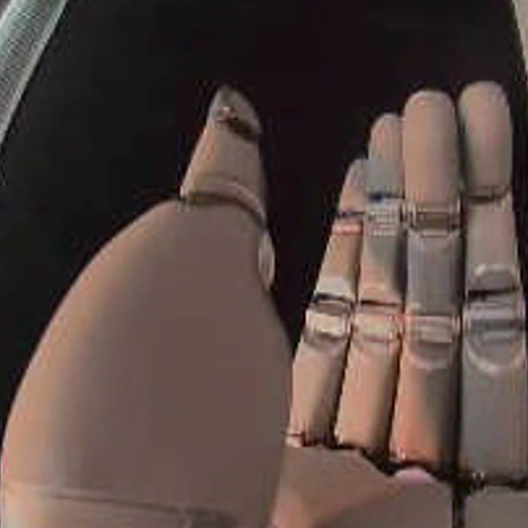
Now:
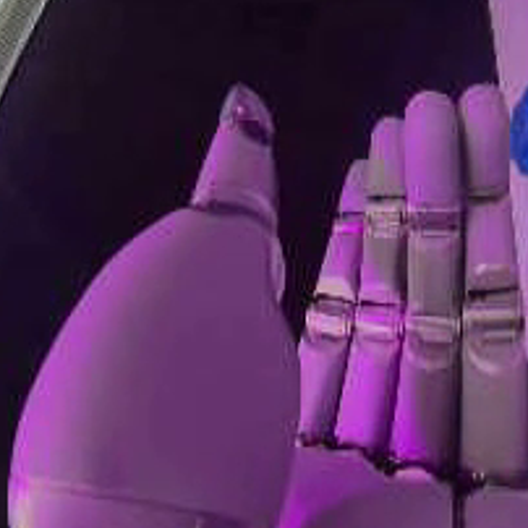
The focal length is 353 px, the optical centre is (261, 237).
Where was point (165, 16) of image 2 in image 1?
[174, 37]
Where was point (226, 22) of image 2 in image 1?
[235, 41]
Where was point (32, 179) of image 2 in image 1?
[42, 205]
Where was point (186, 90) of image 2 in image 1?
[197, 112]
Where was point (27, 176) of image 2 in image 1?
[37, 202]
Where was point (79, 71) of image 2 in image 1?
[88, 95]
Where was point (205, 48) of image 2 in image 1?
[215, 68]
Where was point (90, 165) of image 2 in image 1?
[99, 192]
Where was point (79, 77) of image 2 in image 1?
[88, 100]
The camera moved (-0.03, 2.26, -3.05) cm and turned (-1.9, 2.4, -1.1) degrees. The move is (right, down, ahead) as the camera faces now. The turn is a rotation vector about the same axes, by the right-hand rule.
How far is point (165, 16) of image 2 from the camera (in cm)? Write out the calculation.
Match in image 1: (174, 37)
Lens distortion: too large to triangulate
Estimated depth ≈ 103.9 cm
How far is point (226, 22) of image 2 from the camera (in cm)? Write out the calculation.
Match in image 1: (235, 41)
Lens distortion: too large to triangulate
Estimated depth ≈ 94.7 cm
